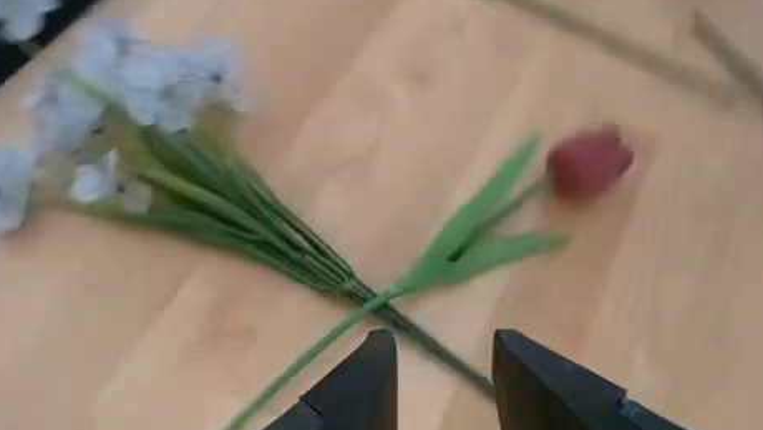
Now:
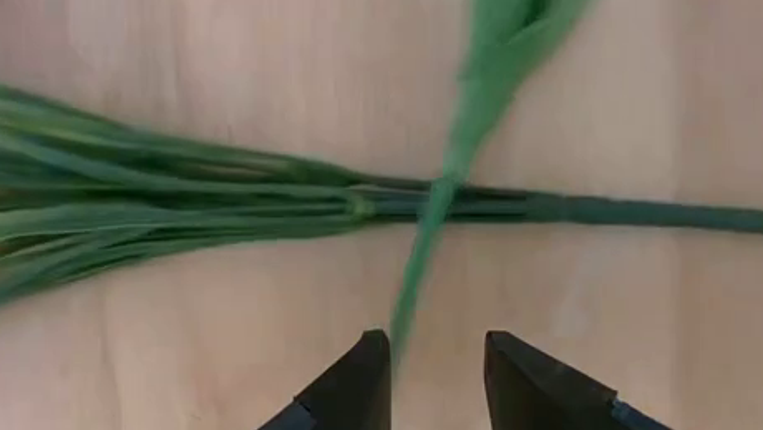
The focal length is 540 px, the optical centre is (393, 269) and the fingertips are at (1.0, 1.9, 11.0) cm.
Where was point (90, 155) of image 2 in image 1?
[253, 192]
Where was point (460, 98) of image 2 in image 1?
[410, 268]
